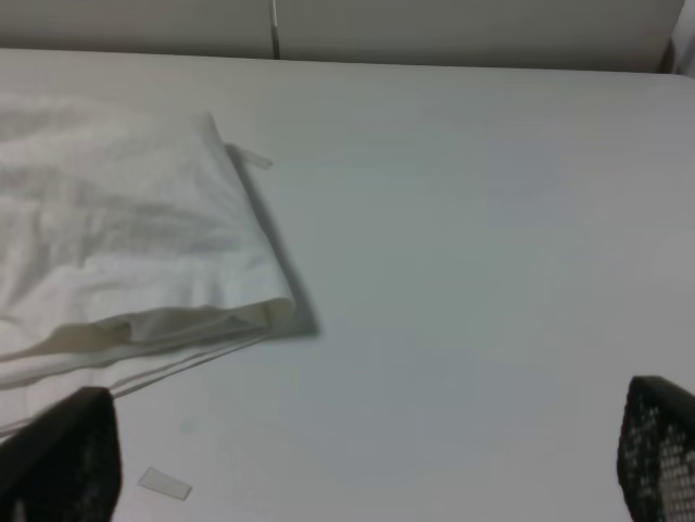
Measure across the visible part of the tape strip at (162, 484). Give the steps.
Actual span ≈ 2.6 cm
Edge pixels: (143, 475), (186, 495)
Span in the image = sqrt((186 - 143)^2 + (495 - 475)^2) = 47 px
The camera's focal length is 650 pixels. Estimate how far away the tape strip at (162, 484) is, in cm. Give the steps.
Distance = focal length * actual span / span in the image = 650 * 2.6 / 47 = 36.0 cm
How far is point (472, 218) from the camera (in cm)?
48.9
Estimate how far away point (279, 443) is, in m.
0.358
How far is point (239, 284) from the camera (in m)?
0.425
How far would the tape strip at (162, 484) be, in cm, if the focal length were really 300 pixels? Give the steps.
Distance = focal length * actual span / span in the image = 300 * 2.6 / 47 = 16.6 cm
